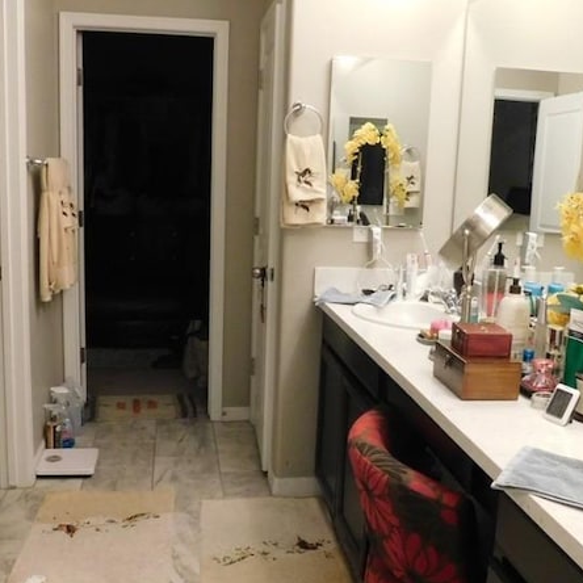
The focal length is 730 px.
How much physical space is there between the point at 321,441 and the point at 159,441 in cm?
108

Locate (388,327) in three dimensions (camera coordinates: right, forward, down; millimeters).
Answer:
(327, 2459, 123)

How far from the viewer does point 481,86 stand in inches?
109

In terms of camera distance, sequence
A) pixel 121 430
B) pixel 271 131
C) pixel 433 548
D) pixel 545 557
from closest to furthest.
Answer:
pixel 545 557, pixel 433 548, pixel 271 131, pixel 121 430

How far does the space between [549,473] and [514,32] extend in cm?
179

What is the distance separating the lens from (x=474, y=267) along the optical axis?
2.55 m

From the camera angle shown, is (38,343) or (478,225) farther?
(38,343)

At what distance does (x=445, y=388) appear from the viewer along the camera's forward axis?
1.76m

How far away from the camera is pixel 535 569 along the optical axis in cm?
118

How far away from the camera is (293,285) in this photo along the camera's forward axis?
2949mm

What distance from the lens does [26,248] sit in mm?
3016

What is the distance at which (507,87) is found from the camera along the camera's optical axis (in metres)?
2.55

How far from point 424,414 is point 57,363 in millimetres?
2486

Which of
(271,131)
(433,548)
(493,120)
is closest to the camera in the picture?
(433,548)

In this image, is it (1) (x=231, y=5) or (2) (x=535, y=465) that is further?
(1) (x=231, y=5)

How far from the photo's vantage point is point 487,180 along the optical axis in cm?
272

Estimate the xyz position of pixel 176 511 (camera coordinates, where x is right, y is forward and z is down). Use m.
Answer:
(-0.47, 2.93, 0.90)

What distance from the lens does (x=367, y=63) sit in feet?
9.45

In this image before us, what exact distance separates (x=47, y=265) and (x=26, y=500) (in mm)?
1010

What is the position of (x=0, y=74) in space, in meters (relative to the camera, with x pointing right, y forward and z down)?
(-1.10, 2.77, -0.82)

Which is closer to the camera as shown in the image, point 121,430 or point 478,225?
point 478,225

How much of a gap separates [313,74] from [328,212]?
0.54 m

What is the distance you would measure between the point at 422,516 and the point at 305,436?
1.71 meters
